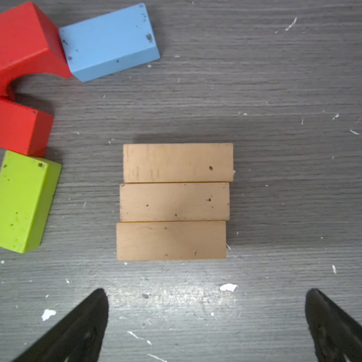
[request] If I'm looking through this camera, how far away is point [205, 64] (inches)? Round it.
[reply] I'd estimate 6 in.
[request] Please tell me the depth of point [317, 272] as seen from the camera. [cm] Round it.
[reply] It's 14 cm away.
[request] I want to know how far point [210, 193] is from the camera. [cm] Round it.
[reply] 13 cm.
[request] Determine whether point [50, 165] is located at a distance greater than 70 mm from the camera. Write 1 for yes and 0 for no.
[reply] 1
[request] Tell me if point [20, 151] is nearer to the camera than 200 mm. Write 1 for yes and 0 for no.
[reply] 1
